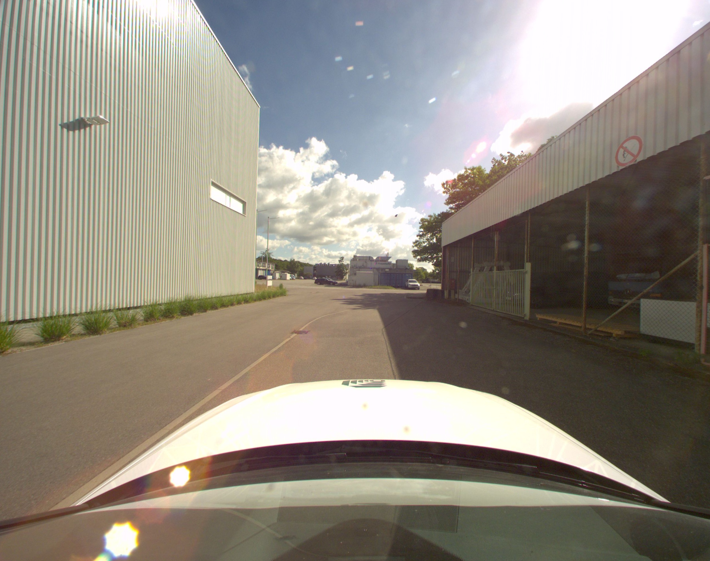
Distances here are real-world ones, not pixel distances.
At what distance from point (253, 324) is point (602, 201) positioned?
1590cm

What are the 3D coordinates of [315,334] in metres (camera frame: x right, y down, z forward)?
(-1.28, 1.57, 7.56)

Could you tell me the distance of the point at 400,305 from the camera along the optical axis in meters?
15.4

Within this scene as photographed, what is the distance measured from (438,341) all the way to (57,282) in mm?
10664

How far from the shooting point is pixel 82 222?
8174mm

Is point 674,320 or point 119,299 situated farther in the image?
point 119,299

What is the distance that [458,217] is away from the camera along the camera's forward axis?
16.2m

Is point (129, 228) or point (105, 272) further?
point (129, 228)

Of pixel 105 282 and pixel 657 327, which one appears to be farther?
pixel 105 282

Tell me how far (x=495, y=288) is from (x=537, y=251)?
34.9ft

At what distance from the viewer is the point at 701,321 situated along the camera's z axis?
4971mm

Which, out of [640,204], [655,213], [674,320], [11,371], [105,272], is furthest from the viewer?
[655,213]

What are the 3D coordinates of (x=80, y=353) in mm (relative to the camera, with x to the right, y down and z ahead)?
(-5202, 1368, 4942)

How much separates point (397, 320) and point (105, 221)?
1044cm

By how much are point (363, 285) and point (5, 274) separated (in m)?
41.4

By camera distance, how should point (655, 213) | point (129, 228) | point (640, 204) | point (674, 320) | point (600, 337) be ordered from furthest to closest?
point (655, 213)
point (640, 204)
point (129, 228)
point (600, 337)
point (674, 320)

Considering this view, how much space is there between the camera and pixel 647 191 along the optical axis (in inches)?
424

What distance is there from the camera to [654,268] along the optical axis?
211 inches

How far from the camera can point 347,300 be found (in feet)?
58.9

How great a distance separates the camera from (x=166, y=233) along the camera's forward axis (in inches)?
455

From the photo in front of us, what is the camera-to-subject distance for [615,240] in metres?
19.5

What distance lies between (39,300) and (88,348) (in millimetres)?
3882

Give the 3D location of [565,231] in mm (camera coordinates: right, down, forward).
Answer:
(14302, -3266, 18486)
